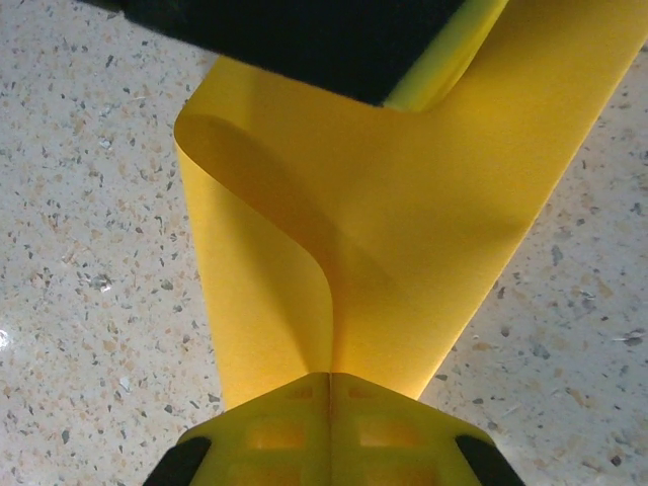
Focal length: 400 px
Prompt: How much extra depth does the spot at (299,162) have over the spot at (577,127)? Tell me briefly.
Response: Estimated 2.1 centimeters.

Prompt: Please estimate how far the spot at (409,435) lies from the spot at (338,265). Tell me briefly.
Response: Estimated: 4.6 centimeters.

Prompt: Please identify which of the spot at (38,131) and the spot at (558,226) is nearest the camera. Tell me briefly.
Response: Should be the spot at (558,226).

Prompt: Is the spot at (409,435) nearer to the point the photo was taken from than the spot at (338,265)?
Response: Yes

